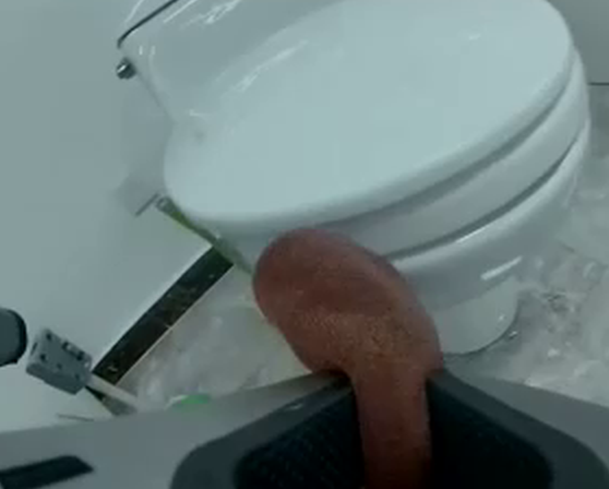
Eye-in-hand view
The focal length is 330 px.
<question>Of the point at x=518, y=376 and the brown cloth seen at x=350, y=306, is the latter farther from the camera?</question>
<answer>no</answer>
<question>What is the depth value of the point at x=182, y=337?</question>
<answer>98.6 centimeters</answer>
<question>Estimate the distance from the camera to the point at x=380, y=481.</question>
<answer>9.4 centimeters</answer>
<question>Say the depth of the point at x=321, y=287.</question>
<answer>11.1 centimeters</answer>
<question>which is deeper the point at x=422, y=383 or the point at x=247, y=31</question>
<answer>the point at x=247, y=31</answer>
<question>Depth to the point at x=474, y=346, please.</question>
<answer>44.4 centimeters</answer>
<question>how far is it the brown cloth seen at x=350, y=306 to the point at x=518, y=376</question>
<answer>43.9 centimeters</answer>
